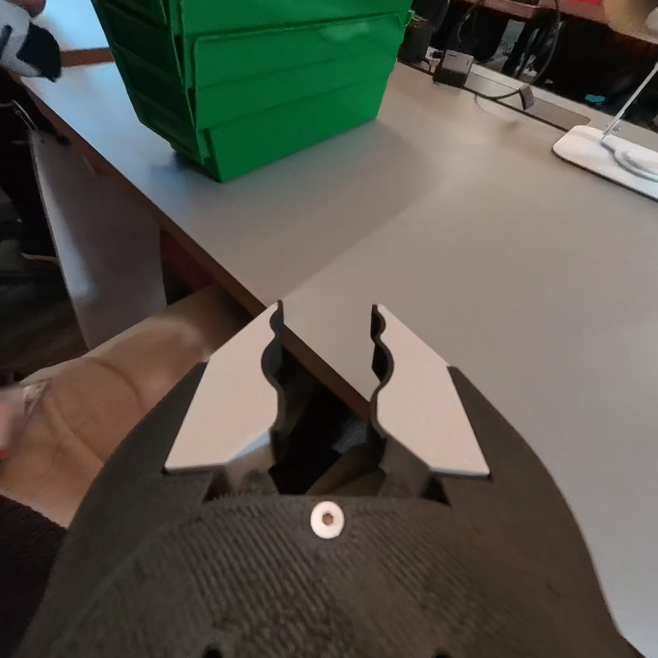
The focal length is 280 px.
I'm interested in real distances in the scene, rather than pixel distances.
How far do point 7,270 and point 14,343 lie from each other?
32.3 centimetres

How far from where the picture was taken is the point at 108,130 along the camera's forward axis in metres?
0.29

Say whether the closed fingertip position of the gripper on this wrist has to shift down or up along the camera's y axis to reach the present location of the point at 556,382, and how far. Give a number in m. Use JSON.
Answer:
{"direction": "down", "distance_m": 0.051}

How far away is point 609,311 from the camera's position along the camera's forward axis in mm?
232

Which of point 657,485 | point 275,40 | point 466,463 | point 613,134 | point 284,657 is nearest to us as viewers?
point 284,657

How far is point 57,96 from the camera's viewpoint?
1.047 ft

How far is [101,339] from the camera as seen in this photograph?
24.04 inches

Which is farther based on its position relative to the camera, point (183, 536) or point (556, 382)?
point (556, 382)

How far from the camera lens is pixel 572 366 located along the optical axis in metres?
0.20

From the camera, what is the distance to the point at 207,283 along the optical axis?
0.94 m

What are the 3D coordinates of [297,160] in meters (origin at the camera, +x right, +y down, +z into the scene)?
(-0.034, -0.187, 0.307)

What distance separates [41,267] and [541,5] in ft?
7.48

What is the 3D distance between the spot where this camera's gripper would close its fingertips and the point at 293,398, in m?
0.15

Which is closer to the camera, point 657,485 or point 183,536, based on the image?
point 183,536

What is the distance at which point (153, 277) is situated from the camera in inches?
29.38

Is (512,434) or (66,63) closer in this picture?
(512,434)

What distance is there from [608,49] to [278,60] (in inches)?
78.11

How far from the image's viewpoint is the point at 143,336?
0.28 metres

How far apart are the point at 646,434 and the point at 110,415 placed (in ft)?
1.25

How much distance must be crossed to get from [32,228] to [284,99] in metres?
1.18

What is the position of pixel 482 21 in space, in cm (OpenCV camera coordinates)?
(73.4, -147.6, 132.5)

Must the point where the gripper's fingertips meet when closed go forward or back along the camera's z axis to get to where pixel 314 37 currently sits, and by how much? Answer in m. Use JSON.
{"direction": "forward", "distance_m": 0.086}

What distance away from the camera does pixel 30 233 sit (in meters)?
0.96

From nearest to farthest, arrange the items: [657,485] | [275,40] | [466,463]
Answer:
1. [466,463]
2. [657,485]
3. [275,40]

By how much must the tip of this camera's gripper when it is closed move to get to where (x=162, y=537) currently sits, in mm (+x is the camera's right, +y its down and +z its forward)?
(-29, 50, -105)

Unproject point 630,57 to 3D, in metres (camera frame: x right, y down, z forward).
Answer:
(1.333, -1.204, 1.222)

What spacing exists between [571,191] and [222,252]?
1.359 ft
